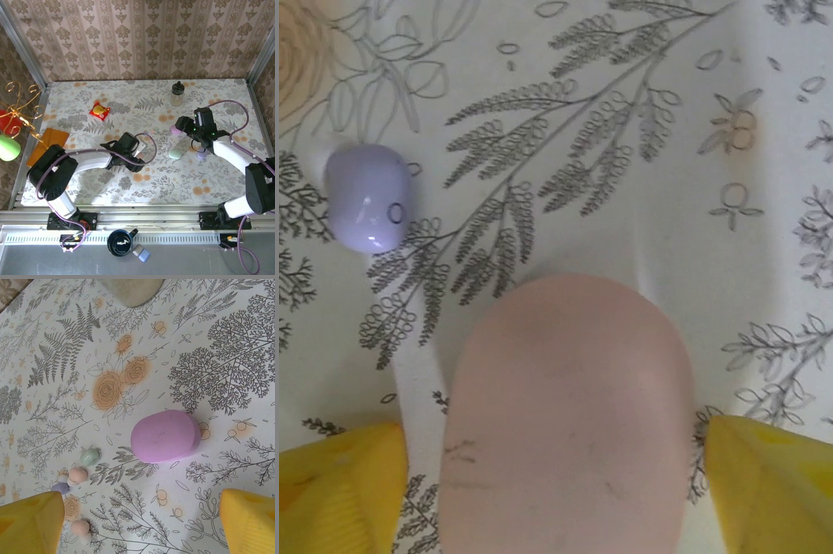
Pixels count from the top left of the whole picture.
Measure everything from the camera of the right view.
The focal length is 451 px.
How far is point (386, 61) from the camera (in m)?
0.099
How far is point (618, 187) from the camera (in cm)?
9.8
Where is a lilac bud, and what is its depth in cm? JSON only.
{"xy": [368, 200], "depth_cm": 8.4}
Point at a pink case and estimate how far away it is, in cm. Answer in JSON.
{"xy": [567, 416], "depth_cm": 7.0}
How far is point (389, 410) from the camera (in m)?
0.096
